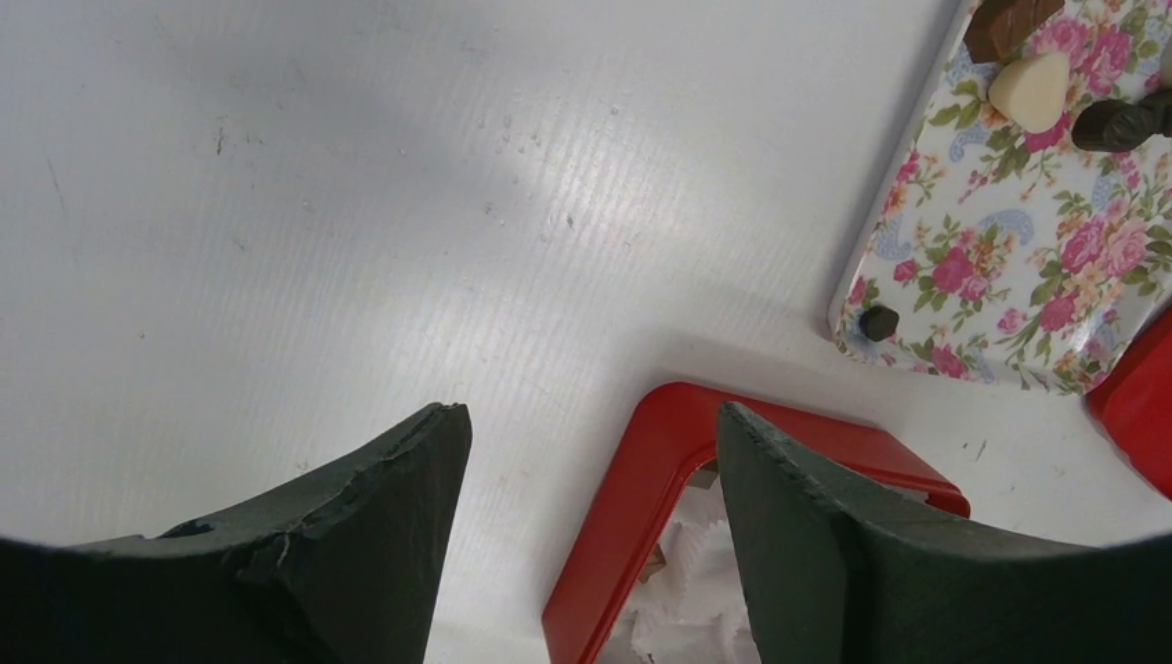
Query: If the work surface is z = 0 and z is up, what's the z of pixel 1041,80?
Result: About 1.5 centimeters
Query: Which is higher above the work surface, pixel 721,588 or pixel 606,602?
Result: Pixel 606,602
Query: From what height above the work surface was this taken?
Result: About 24.9 centimeters
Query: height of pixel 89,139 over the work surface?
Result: About 0.0 centimeters
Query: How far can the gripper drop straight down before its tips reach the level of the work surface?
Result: About 12.5 centimeters
